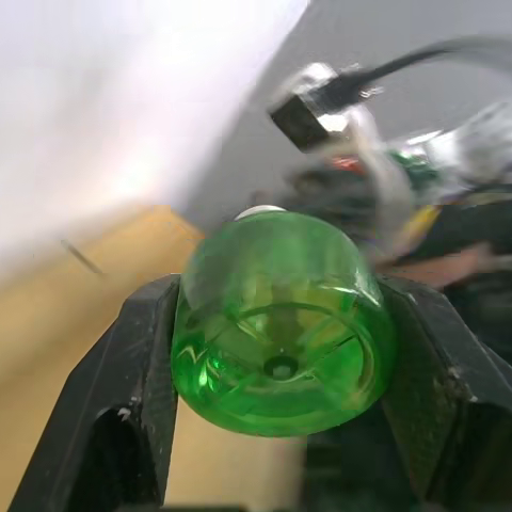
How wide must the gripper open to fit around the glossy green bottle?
around 3.9 cm
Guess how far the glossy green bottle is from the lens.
around 7.2 cm
